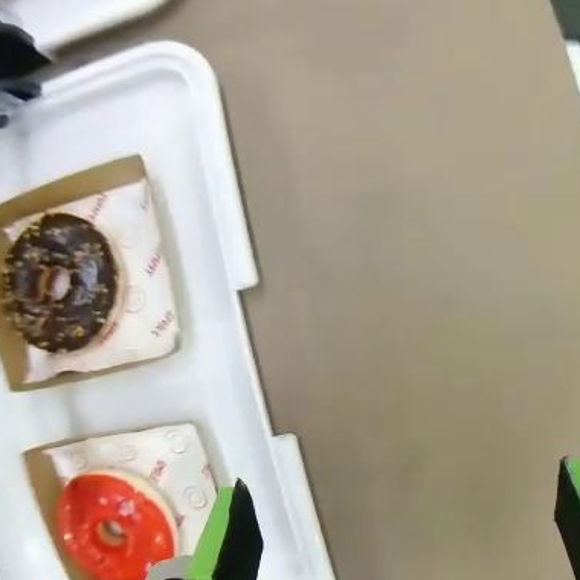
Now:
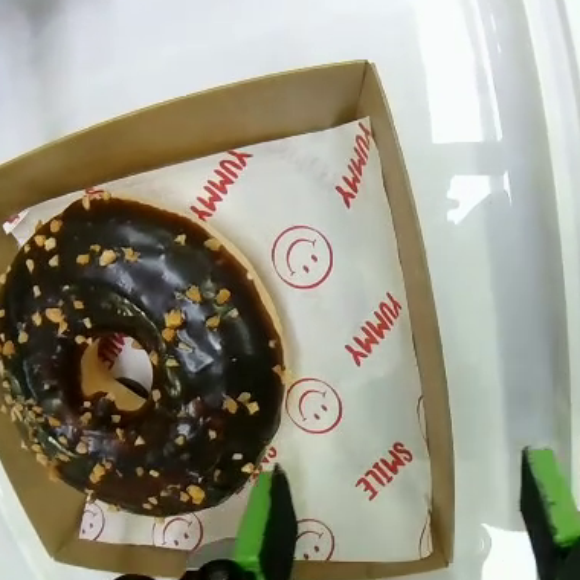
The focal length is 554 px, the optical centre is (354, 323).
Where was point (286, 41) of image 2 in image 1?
[121, 149]
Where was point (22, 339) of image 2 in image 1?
[19, 265]
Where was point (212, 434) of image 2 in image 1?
[89, 301]
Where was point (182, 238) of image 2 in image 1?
[84, 226]
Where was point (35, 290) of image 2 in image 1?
[28, 245]
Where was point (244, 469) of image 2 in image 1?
[101, 320]
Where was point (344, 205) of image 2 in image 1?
[143, 212]
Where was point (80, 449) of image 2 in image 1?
[35, 310]
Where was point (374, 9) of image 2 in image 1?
[153, 134]
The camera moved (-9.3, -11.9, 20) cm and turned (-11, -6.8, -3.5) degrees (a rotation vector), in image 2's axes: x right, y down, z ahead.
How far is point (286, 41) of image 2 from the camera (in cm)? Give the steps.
In image 1: (121, 149)
Lens distortion: too large to triangulate
Depth ≈ 13.6 cm
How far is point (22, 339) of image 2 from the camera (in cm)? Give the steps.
In image 1: (19, 265)
Lens distortion: too large to triangulate
Depth ≈ 13.6 cm
